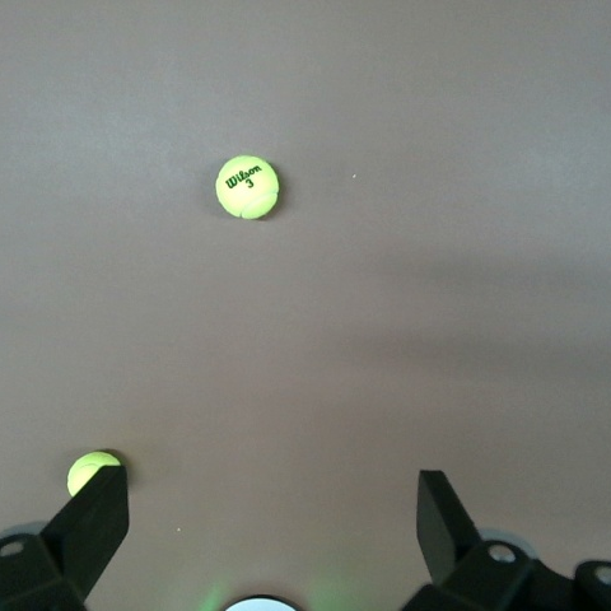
To land the fingertips on the ball at column 247, row 178, translate the gripper 0.051 meters to the left, 0.171 meters up and 0.381 meters forward.
